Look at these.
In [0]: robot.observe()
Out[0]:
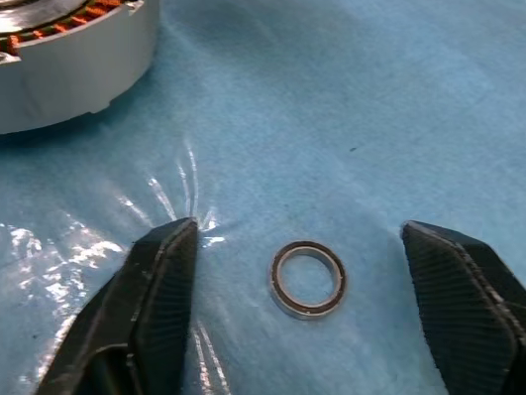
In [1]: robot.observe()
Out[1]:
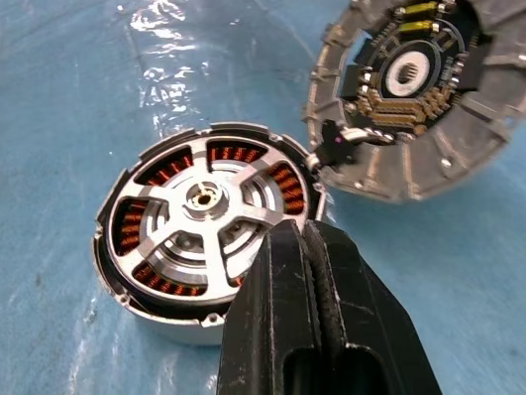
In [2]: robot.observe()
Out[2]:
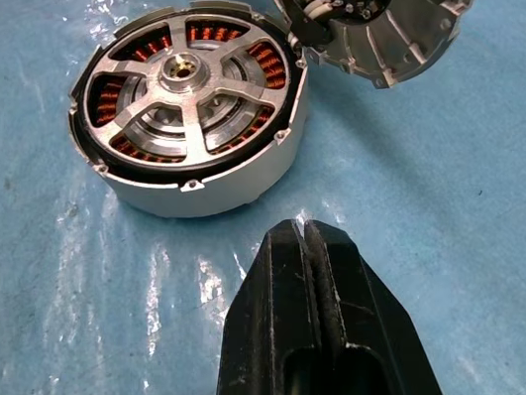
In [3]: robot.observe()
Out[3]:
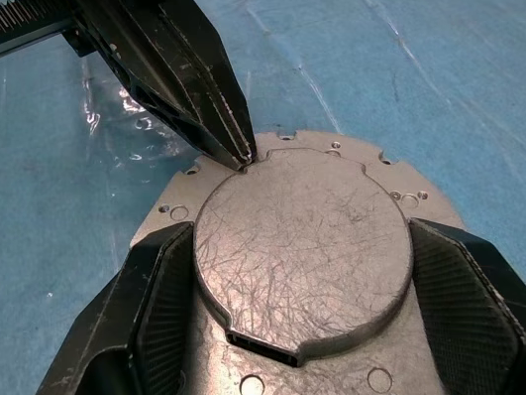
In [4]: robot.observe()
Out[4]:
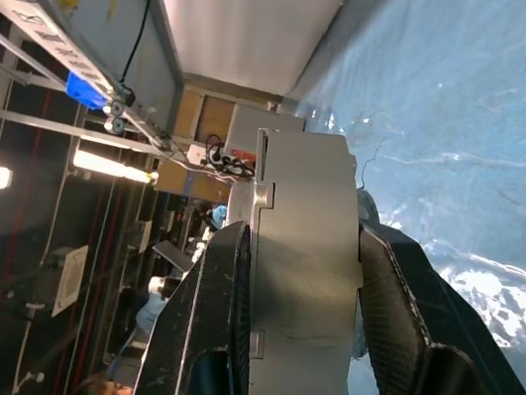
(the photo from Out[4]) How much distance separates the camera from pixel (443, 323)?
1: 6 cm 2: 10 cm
1: 6 cm
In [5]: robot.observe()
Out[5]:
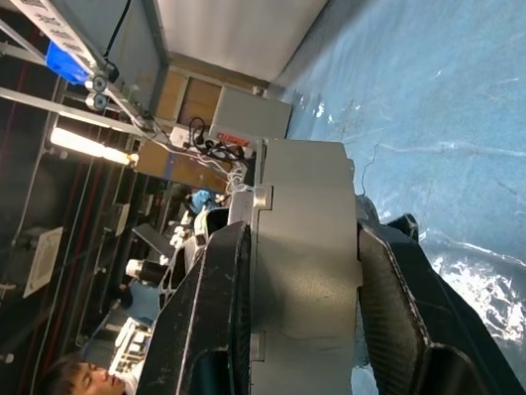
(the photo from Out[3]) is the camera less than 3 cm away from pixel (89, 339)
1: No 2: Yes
1: No
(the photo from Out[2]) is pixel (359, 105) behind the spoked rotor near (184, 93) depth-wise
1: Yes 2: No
1: Yes
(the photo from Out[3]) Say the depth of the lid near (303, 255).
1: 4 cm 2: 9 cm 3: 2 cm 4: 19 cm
2: 9 cm
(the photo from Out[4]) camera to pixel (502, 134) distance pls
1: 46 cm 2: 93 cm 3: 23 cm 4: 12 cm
3: 23 cm
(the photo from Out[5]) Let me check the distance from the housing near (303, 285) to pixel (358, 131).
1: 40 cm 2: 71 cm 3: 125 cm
1: 40 cm
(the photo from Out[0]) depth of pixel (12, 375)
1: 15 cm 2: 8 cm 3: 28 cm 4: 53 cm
2: 8 cm
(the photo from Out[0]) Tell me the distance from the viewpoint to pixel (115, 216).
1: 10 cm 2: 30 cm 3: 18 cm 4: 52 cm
1: 10 cm
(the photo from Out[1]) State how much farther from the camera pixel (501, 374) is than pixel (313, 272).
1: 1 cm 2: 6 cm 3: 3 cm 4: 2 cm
2: 6 cm
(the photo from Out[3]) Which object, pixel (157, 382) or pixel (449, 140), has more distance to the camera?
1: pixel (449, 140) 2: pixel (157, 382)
1: pixel (449, 140)
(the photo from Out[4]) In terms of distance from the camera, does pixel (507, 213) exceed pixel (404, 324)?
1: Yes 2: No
1: Yes
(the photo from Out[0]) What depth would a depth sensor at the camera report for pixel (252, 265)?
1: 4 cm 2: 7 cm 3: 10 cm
3: 10 cm
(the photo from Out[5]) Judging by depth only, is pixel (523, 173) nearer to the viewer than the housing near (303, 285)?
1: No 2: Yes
1: No
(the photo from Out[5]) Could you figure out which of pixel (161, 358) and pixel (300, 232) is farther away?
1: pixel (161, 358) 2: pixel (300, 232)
2: pixel (300, 232)
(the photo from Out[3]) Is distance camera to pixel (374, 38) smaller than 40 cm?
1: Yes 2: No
1: Yes
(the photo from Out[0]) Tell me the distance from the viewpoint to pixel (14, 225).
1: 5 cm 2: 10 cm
2: 10 cm
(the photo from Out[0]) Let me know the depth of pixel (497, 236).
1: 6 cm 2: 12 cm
2: 12 cm
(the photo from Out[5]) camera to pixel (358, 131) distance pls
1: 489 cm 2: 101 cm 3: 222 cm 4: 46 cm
4: 46 cm
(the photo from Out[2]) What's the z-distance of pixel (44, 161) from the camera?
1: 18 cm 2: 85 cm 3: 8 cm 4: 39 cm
1: 18 cm
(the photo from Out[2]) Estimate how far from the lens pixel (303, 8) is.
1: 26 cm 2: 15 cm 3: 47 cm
2: 15 cm
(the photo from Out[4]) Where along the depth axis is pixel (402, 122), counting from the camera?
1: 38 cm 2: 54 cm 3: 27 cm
1: 38 cm
